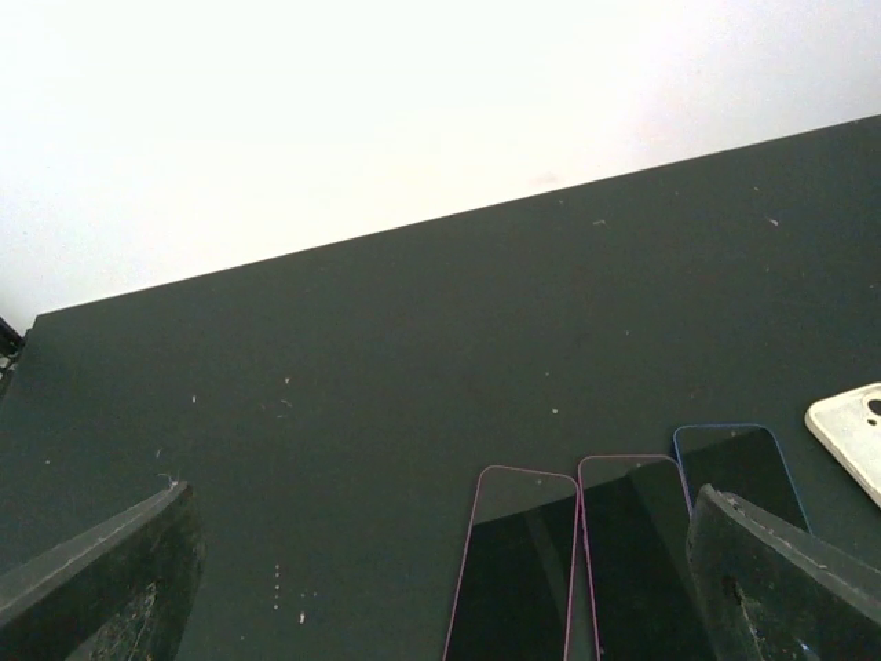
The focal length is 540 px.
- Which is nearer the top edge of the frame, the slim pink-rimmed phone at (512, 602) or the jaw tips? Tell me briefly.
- The jaw tips are nearer the top of the frame than the slim pink-rimmed phone at (512, 602).
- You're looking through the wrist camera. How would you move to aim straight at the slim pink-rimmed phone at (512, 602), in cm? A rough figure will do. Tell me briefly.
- About 4cm to the right and 23cm down.
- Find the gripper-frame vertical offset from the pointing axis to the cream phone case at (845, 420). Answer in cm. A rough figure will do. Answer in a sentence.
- It's 16cm down.
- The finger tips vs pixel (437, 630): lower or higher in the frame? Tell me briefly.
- In the frame, the finger tips appear higher than pixel (437, 630).
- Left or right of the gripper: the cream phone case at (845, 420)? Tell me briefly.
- Right, no doubt.
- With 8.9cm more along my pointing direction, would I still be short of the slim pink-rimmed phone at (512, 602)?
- yes
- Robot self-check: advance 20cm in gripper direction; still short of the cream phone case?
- yes
